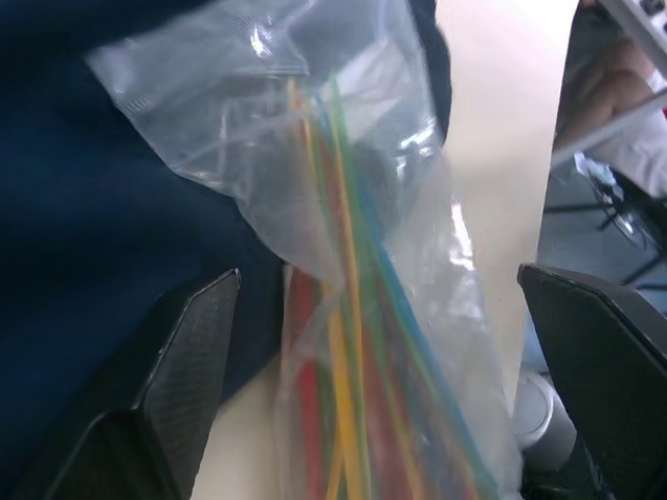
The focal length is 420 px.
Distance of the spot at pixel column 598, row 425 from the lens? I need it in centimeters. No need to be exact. 7 centimeters
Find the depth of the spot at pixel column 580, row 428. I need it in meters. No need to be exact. 0.08 meters
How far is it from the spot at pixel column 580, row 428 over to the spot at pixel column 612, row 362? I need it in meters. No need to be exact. 0.02 meters
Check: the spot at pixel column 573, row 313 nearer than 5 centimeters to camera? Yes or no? No
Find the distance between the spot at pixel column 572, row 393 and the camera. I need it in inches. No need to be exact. 3 inches
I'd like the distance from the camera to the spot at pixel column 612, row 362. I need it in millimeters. 67 millimeters
